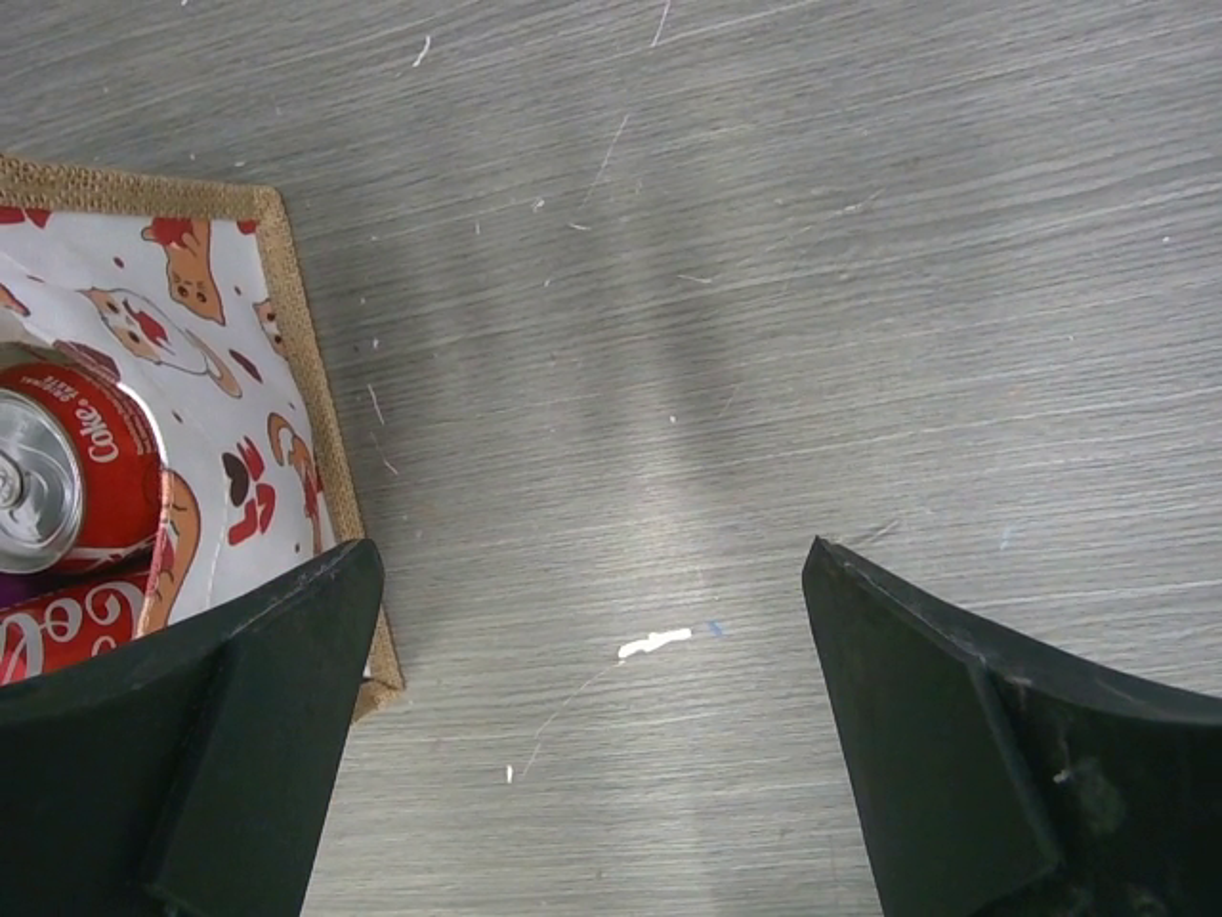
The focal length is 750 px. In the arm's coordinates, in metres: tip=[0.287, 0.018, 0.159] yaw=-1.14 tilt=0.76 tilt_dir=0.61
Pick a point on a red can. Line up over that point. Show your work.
Red can: pixel (79, 444)
Spot straight below the gripper: (661, 464)
Gap right in the picture ≈ -0.153 m
Gap up in the picture ≈ 0.017 m
Picture right, in the arm's axes = (cos(yaw), sin(yaw)) = (cos(-1.14), sin(-1.14)) = (0.418, -0.909)
Picture up, in the arm's axes = (-sin(yaw), cos(yaw)) = (0.909, 0.418)
Move = gap right · picture right + gap up · picture up = -0.153 · (0.418, -0.909) + 0.017 · (0.909, 0.418) = (-0.049, 0.146) m
Goal = tip + move = (0.287, 0.018) + (-0.049, 0.146) = (0.238, 0.164) m
Length of the move = √((-0.049)² + 0.146²) = 0.154 m
Lined up to begin with (within 0.02 m)? 0.154 ≥ 0.02, so no
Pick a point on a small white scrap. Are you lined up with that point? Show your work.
Small white scrap: pixel (655, 640)
Spot straight below the gripper: (661, 464)
Gap right in the picture ≈ -0.002 m
Gap up in the picture ≈ -0.074 m
Picture right, in the arm's axes = (cos(yaw), sin(yaw)) = (cos(-1.14), sin(-1.14)) = (0.418, -0.909)
Picture up, in the arm's axes = (-sin(yaw), cos(yaw)) = (0.909, 0.418)
Move = gap right · picture right + gap up · picture up = -0.002 · (0.418, -0.909) + (-0.074) · (0.909, 0.418) = (-0.068, -0.029) m
Goal = tip + move = (0.287, 0.018) + (-0.068, -0.029) = (0.219, -0.011) m
Length of the move = √((-0.068)² + (-0.029)²) = 0.074 m
Lined up (within 0.02 m)? 0.074 ≥ 0.02, so no
